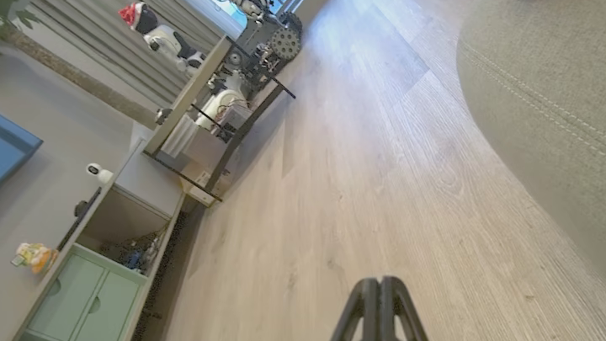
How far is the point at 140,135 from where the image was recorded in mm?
3202

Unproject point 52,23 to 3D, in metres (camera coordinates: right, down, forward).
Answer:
(-1.970, -1.150, 3.861)

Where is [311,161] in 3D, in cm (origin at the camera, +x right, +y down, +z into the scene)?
(3.8, -3.2, 167.4)

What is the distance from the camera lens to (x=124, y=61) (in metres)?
3.906

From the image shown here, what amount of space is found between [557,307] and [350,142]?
3.340 ft

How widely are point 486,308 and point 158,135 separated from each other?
207.3cm

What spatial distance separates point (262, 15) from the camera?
10.975ft

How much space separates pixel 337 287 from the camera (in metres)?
1.000

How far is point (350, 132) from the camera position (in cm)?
153.1

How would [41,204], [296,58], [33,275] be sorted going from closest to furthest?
[33,275], [41,204], [296,58]

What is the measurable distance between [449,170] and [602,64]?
0.697 metres

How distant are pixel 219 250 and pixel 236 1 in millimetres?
2098

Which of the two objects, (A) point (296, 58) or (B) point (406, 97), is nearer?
(B) point (406, 97)

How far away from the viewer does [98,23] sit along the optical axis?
12.556 ft

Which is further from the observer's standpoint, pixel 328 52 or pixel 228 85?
pixel 228 85

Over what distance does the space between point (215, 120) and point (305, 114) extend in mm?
948

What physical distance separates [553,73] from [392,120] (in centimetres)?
104.2

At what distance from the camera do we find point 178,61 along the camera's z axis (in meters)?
3.514

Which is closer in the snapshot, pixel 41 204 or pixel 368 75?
pixel 368 75

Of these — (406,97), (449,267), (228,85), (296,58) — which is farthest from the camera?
(228,85)

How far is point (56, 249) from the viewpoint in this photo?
7.384 ft

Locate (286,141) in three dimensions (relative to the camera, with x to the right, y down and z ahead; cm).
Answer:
(-7.3, -13.4, 213.7)

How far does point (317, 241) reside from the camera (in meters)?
1.232
